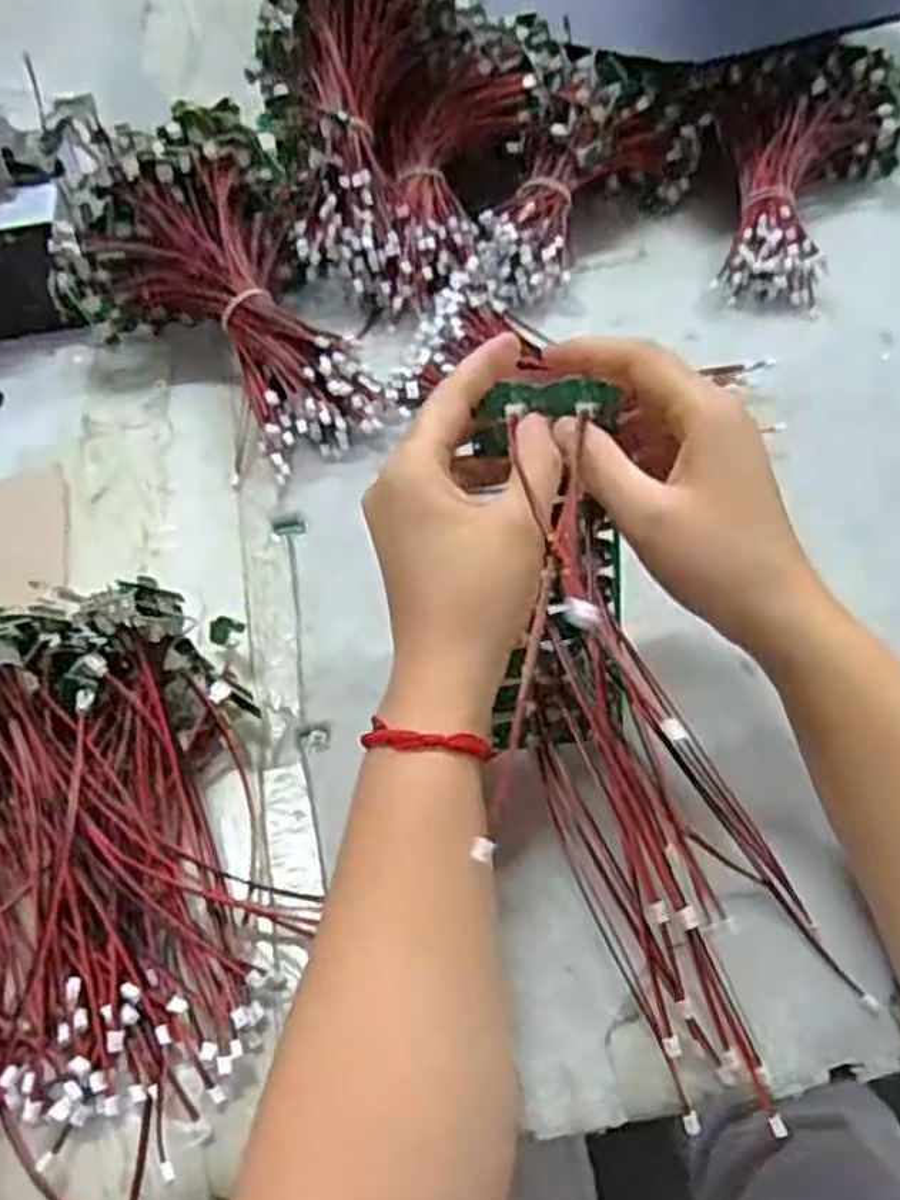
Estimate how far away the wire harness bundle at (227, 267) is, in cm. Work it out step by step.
Edge pixels: (115, 128), (287, 472)
Actual span ~ 23.3 cm
Span in pixels = sqrt((287 - 115)**2 + (472 - 128)**2) = 385 px
Focal length ~ 920 px
Depth = focal length * actual span / span in pixels = 920 * 23.3 / 385 = 55.7 cm
